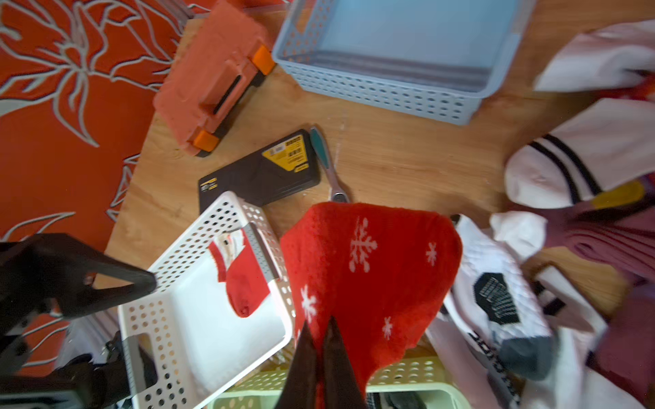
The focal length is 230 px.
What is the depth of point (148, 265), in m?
0.512
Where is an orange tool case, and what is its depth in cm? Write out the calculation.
Pixel: (208, 77)
Edge pixels: (173, 134), (255, 20)
Apparent size = sqrt((255 - 173)^2 + (134 - 20)^2) = 140 px
Physical size ≈ 26.0 cm
Distance from the camera = focal length * physical size / apparent size = 230 * 26.0 / 140 = 42.7 cm
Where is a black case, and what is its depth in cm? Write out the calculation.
Pixel: (260, 173)
Edge pixels: (247, 155), (266, 204)
Apparent size = sqrt((266 - 247)^2 + (204 - 155)^2) = 53 px
Physical size ≈ 9.4 cm
Distance from the camera = focal length * physical size / apparent size = 230 * 9.4 / 53 = 40.8 cm
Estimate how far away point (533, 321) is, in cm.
20.3
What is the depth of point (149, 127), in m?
0.609
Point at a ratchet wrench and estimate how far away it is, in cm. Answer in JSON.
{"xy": [325, 162], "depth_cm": 36.7}
